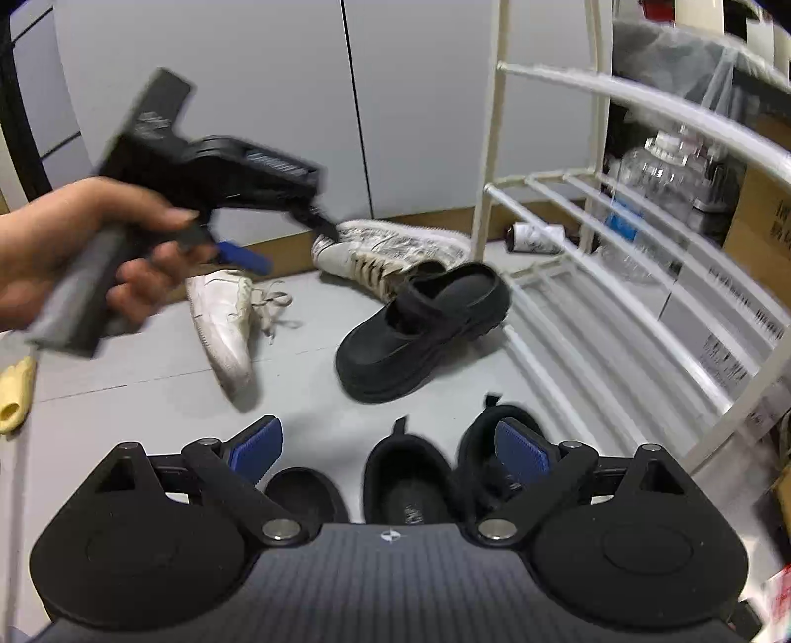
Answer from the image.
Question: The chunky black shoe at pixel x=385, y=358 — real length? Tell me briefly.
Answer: Tip to tip, the chunky black shoe at pixel x=385, y=358 measures about 256mm.

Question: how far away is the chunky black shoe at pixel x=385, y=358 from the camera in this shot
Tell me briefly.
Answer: From the viewpoint of this photo, the chunky black shoe at pixel x=385, y=358 is 452mm away.

